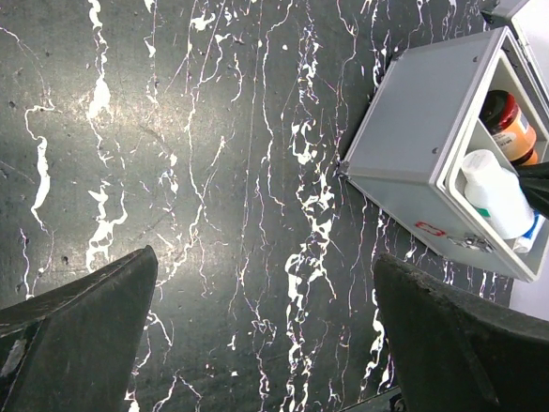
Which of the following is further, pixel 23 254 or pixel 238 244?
pixel 238 244

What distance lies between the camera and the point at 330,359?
0.437 meters

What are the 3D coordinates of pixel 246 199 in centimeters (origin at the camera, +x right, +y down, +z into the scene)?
(-2.6, -0.6, 33.7)

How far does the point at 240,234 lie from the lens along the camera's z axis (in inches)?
13.37

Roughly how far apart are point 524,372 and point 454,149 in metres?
0.270

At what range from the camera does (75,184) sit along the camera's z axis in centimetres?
25.6

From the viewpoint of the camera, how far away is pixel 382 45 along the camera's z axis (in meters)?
0.404

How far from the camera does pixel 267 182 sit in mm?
347

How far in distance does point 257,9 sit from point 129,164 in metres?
0.171

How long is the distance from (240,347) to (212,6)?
307 millimetres

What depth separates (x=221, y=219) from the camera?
1.070 ft

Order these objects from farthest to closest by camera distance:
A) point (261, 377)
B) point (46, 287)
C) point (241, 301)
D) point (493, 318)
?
point (261, 377), point (241, 301), point (46, 287), point (493, 318)

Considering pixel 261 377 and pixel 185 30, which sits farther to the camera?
pixel 261 377

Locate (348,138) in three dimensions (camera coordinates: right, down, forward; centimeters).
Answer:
(7.9, -7.2, 39.7)

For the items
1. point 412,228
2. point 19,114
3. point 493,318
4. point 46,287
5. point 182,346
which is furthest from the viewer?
point 412,228

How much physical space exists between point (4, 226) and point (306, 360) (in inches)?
12.68

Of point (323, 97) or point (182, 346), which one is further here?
point (323, 97)

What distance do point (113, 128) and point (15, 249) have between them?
0.347 ft

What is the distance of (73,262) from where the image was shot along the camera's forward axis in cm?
26.3

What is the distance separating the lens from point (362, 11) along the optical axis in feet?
1.248

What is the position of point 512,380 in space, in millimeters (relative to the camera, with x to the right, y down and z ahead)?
(42, 31, 64)

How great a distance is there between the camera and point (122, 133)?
26.9cm
